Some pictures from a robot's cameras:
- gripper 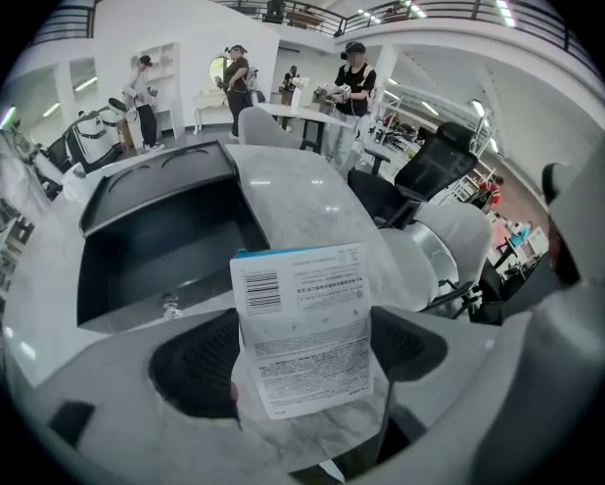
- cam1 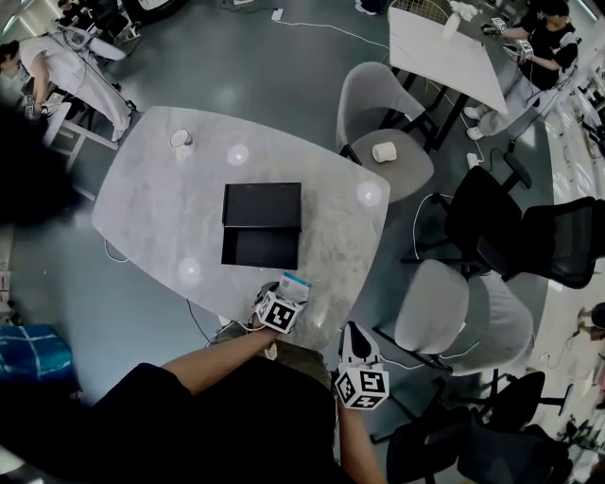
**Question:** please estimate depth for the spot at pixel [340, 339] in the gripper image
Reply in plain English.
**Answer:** The camera is separated from the spot at pixel [340, 339] in the gripper image by 75 millimetres.

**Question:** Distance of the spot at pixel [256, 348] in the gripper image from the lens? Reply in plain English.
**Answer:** In camera coordinates, the spot at pixel [256, 348] in the gripper image has a depth of 68 millimetres.

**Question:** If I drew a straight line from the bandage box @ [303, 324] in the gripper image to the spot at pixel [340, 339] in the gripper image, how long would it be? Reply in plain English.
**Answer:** The direct distance between the bandage box @ [303, 324] in the gripper image and the spot at pixel [340, 339] in the gripper image works out to 25 millimetres.

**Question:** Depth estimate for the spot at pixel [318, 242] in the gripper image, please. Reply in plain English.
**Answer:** The estimated depth of the spot at pixel [318, 242] in the gripper image from the camera is 232 millimetres.

